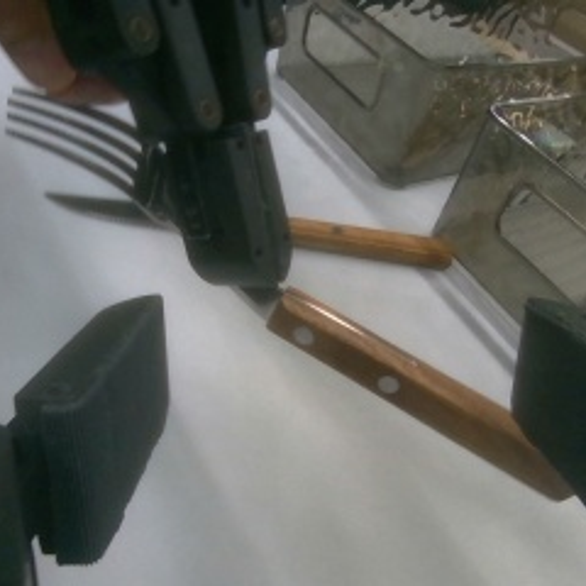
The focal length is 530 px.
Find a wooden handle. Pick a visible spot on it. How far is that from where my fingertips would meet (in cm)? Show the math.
Where the fingertips would meet: pixel (333, 334), depth ~ 11.2 cm
Wooden handle: pixel (474, 421), depth ~ 14.4 cm
Forward = object depth - fingertip depth = 14.4 - 11.2 = 3.2 cm
Right of the fingertips ~ 4.1 cm
Down from the fingertips ~ 2.6 cm
Distance = sqrt(forward**2 + right**2 + down**2) = sqrt(3.2**2 + 4.1**2 + 2.6**2) = 5.8 cm
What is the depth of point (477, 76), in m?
0.278
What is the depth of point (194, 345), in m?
0.218
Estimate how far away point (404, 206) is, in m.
0.310
